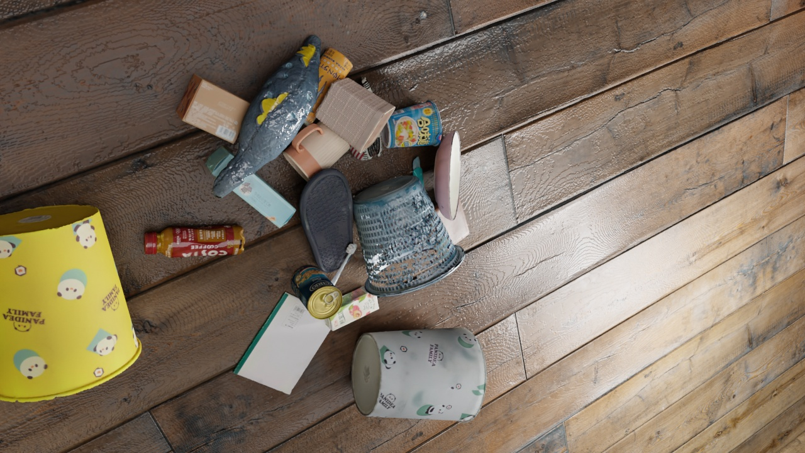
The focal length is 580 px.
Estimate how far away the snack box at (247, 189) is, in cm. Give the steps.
Endpoints: (211, 154), (289, 221)
True size ≈ 19.3 cm
Size in the image = sqrt((289 - 211)^2 + (221 - 154)^2) = 103 px
Depth = focal length * true size / size in the image = 580 * 19.3 / 103 = 108.7 cm
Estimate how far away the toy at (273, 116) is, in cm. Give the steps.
Endpoints: (321, 42), (215, 196)
True size ≈ 32.2 cm
Size in the image = sqrt((321 - 215)^2 + (196 - 42)^2) = 187 px
Depth = focal length * true size / size in the image = 580 * 32.2 / 187 = 99.9 cm
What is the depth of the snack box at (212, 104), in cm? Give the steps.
Endpoints: (183, 95), (241, 123)
True size ≈ 11.2 cm
Size in the image = sqrt((241 - 183)^2 + (123 - 95)^2) = 64 px
Depth = focal length * true size / size in the image = 580 * 11.2 / 64 = 101.5 cm
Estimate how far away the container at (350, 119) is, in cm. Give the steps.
Endpoints: (325, 96), (381, 131)
True size ≈ 12.4 cm
Size in the image = sqrt((381 - 325)^2 + (131 - 96)^2) = 66 px
Depth = focal length * true size / size in the image = 580 * 12.4 / 66 = 109.0 cm
